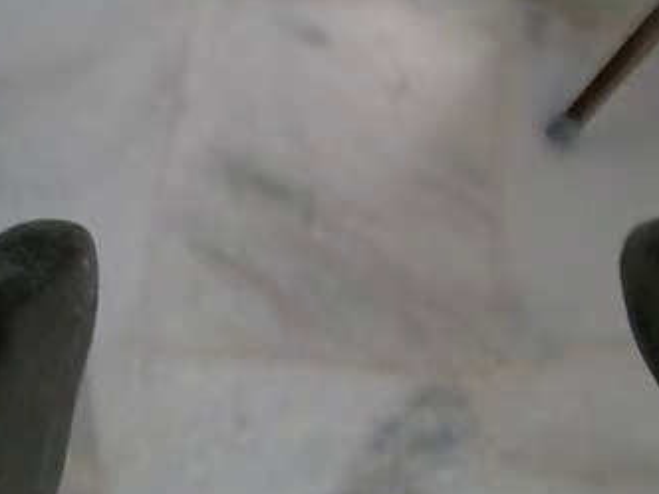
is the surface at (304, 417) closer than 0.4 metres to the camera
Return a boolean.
False

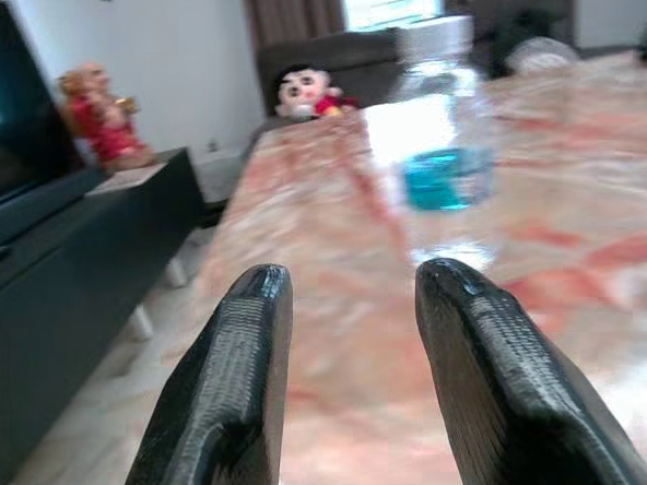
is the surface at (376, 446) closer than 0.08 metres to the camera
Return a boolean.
False

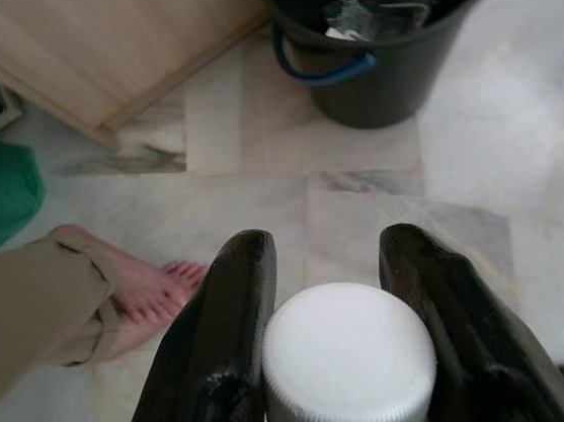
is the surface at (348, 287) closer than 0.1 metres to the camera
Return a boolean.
True

